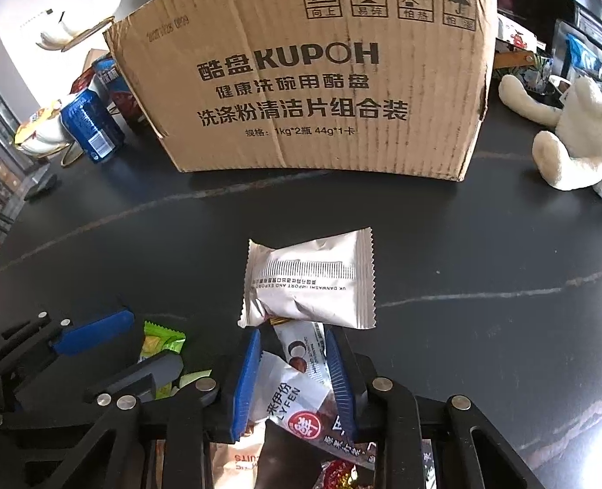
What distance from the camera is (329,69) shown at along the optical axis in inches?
4.71

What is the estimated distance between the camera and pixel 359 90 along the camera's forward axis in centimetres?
12.7

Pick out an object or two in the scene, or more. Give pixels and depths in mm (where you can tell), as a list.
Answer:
- white plush toy [576, 135]
- white LYFEN packet [294, 396]: 100 mm

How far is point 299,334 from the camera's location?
0.117 meters

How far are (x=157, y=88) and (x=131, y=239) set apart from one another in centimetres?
12.7

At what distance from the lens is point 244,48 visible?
11.5 centimetres

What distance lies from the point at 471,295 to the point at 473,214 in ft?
0.191

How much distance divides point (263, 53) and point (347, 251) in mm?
114

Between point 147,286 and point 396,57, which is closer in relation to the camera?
point 396,57

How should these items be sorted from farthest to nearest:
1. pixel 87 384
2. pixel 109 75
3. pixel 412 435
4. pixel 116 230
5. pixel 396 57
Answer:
pixel 109 75, pixel 116 230, pixel 87 384, pixel 396 57, pixel 412 435

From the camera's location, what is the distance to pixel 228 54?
119 millimetres

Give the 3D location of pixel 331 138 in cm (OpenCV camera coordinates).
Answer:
(2.0, -6.7, 16.1)

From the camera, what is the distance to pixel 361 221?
0.542ft

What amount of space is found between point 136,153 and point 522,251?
0.402 meters

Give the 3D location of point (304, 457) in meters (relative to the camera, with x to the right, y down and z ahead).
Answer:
(0.003, 0.101, 0.099)

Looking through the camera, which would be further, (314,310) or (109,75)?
(109,75)

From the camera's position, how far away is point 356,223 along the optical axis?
0.165 metres

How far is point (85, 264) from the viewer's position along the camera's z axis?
19.9cm
